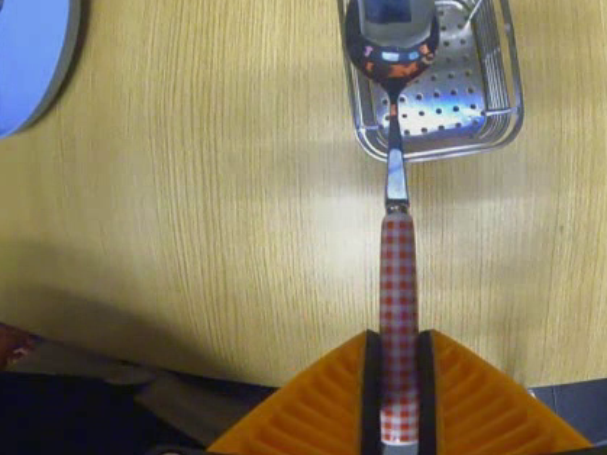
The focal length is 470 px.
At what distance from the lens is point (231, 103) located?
12.31 inches

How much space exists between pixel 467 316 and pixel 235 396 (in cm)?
21.7

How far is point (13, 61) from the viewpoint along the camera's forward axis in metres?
0.350

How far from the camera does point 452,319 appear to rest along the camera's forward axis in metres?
0.316

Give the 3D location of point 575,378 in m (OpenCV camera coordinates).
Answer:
(0.199, 0.146, 0.310)

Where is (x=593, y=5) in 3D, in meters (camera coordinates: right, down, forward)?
(0.184, -0.161, 0.232)

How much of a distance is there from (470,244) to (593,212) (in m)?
0.087

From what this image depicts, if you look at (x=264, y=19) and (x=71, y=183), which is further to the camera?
(x=71, y=183)

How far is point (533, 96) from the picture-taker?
0.856 ft

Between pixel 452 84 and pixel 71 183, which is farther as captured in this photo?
pixel 71 183

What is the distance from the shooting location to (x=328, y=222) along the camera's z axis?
0.318 metres

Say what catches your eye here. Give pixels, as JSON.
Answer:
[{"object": "spoon", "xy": [396, 41]}]

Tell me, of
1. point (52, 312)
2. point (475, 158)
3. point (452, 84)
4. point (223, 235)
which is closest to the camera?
point (452, 84)

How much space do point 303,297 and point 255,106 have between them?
15.6 cm

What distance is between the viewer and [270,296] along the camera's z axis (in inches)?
13.67

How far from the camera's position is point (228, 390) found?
1.302 ft

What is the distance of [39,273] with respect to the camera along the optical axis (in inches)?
16.12

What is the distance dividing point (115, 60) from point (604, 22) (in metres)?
0.358
